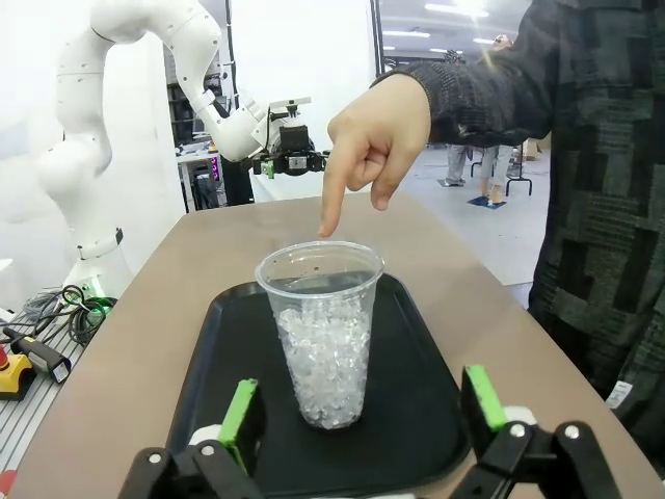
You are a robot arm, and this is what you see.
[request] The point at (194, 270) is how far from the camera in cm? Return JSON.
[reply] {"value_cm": 60.4}
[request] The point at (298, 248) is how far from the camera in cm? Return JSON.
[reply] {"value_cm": 29.5}
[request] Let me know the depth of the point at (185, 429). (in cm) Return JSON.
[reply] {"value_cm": 29.8}
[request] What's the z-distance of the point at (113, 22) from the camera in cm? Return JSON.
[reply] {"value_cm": 50.3}
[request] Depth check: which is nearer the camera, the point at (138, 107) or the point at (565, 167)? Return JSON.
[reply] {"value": "point at (565, 167)"}
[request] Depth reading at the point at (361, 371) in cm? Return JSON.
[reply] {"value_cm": 28.2}
